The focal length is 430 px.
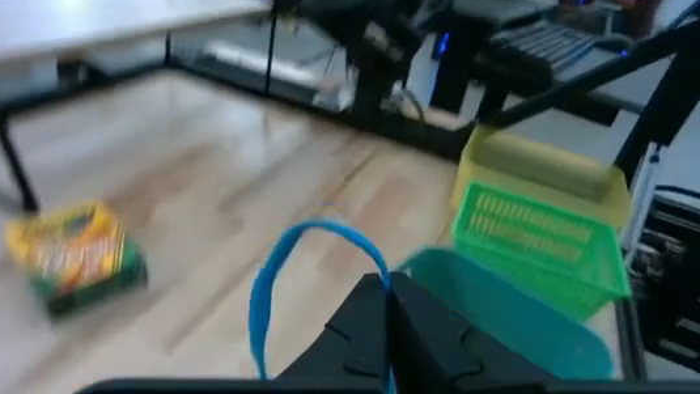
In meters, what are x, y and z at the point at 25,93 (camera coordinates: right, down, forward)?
(-0.420, -0.134, 0.546)

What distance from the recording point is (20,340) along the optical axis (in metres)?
0.282

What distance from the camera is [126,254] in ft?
1.078

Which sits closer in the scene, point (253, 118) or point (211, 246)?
point (211, 246)

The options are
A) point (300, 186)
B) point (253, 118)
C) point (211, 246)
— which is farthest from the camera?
point (253, 118)

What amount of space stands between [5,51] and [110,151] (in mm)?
182

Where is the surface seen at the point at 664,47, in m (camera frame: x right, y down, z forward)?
(0.333, -0.158, 0.453)

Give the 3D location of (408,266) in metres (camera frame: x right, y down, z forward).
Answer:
(0.046, 0.054, 0.330)

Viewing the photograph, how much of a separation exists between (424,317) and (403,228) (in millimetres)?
384

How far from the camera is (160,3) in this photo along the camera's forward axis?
517mm

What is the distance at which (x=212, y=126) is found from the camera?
58.9 centimetres

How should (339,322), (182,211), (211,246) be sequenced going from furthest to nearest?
1. (182,211)
2. (211,246)
3. (339,322)

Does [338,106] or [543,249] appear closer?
[543,249]

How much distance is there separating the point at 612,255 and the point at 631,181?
0.545 feet

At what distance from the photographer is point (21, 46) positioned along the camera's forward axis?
0.334m

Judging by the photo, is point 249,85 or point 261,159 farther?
point 249,85

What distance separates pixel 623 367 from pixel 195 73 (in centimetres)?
71.0

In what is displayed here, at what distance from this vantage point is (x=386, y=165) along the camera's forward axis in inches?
22.57

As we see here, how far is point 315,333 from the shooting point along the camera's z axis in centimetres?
32.7

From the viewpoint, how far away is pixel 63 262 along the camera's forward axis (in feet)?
1.027

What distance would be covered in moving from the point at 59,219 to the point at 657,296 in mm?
696

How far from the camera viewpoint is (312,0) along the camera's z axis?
1.283 feet

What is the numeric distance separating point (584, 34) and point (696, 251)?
32.41 inches
